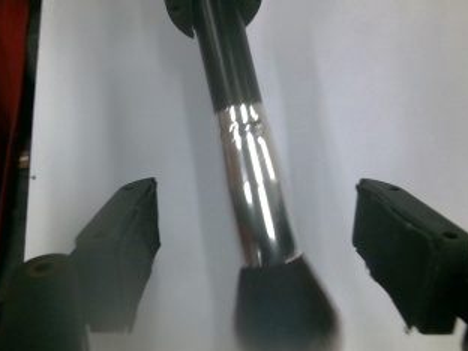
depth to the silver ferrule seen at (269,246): 9 cm.
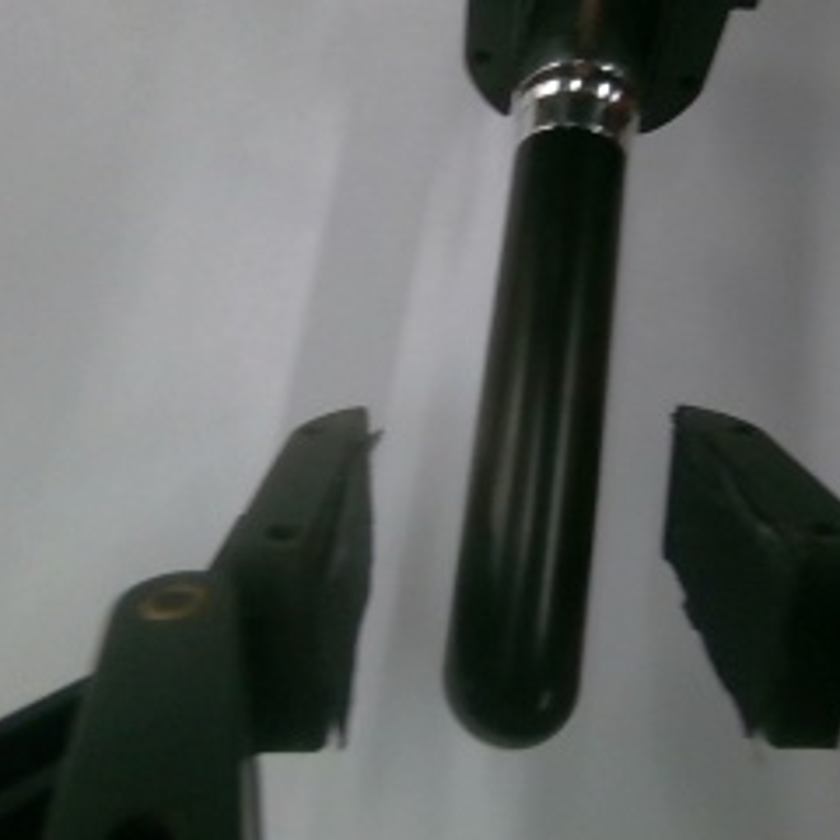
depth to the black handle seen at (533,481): 9 cm.
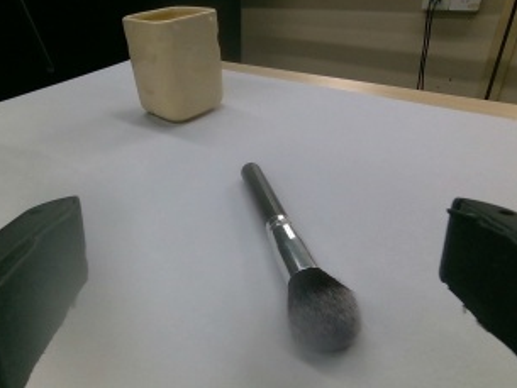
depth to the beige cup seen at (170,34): 36 cm.
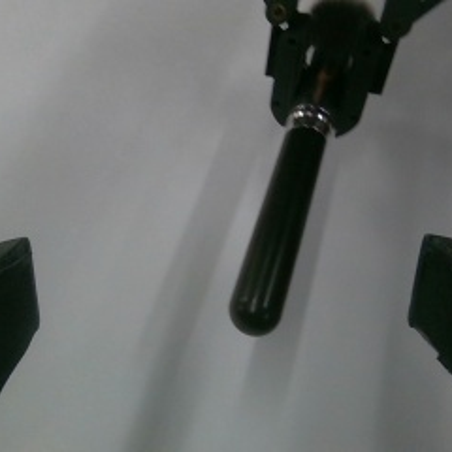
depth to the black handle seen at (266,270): 13 cm.
